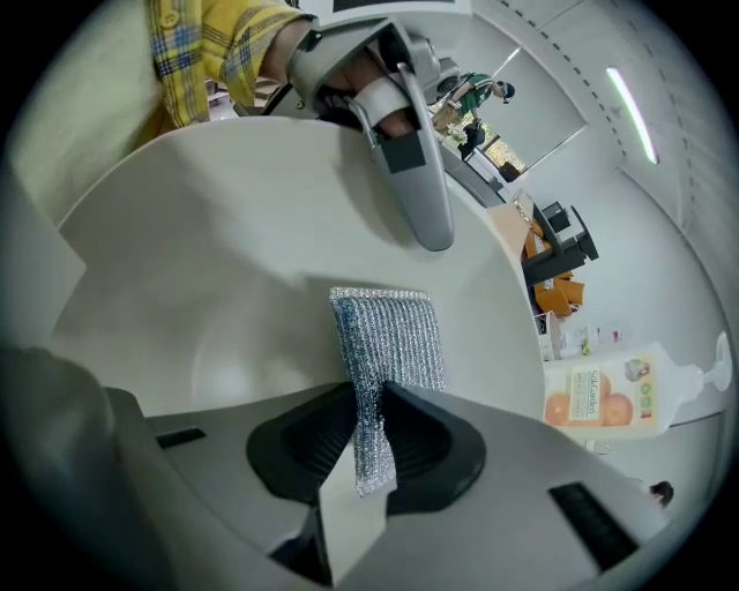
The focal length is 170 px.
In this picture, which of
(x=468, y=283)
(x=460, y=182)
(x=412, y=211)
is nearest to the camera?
(x=412, y=211)

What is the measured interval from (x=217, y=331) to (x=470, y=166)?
157.45 inches

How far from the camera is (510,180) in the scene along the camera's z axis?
247.8 cm

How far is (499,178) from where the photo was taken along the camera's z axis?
251.3 centimetres

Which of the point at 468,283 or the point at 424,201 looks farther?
the point at 468,283

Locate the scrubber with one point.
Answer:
(388, 341)

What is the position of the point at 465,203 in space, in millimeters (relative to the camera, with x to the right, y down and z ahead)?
(66, -64, 105)

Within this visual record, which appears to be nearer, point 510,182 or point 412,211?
point 412,211

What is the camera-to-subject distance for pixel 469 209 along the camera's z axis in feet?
0.35

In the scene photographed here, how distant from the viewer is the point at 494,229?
11.5 cm

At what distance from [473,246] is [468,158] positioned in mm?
3820

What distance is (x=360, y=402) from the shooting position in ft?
0.32

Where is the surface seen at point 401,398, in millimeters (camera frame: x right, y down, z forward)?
(15, 53, 81)

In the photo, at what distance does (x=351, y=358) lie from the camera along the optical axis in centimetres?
10.0

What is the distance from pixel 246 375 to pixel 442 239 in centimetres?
15.2

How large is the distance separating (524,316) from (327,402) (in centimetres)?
14.5

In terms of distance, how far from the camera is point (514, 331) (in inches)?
4.33

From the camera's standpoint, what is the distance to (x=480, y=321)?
0.408 ft
